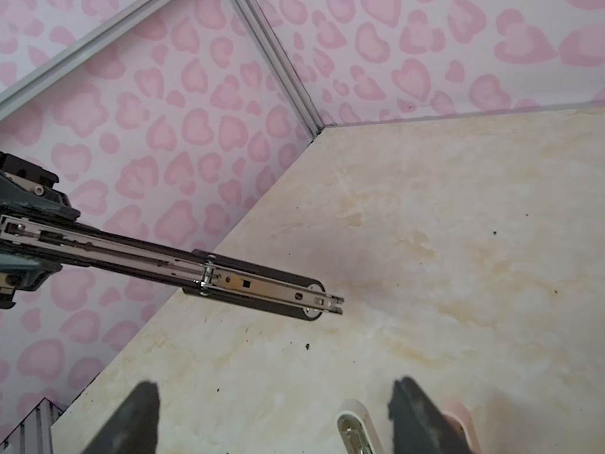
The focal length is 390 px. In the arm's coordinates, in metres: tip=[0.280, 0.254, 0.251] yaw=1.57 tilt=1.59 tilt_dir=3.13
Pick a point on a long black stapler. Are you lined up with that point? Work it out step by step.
Long black stapler: pixel (247, 284)
Going straight down, the gripper lands: below the image
Offset right in the image ≈ -0.068 m
Offset up in the image ≈ 0.166 m
Image right, in the arm's axes = (cos(yaw), sin(yaw)) = (cos(1.57), sin(1.57)) = (0.001, 1.000)
Image up, in the arm's axes = (-sin(yaw), cos(yaw)) = (-1.000, 0.001)
Move = offset right · image right + offset up · image up = -0.068 · (0.001, 1.000) + 0.166 · (-1.000, 0.001) = (-0.166, -0.068) m
Target = tip + move = (0.280, 0.254) + (-0.166, -0.068) = (0.114, 0.186) m
Length of the move = √((-0.166)² + (-0.068)²) = 0.179 m
Lined up (within 0.02 m)? 0.179 ≥ 0.02, so no
